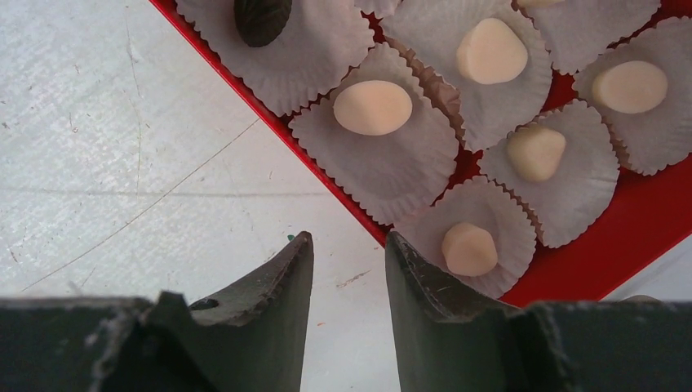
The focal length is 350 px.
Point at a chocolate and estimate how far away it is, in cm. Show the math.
Position in the image: (263, 15)
Edge pixels: (235, 23), (286, 23)
Size in the image = 286 − 235 = 51 px
Actual size ≈ 2.4 cm
Distance = focal length × actual size / size in the image = 350 × 2.4 / 51 = 16.5 cm
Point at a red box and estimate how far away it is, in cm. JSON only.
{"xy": [578, 271], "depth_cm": 19.2}
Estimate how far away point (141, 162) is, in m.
0.194
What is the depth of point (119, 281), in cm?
21.2
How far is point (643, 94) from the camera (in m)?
0.191
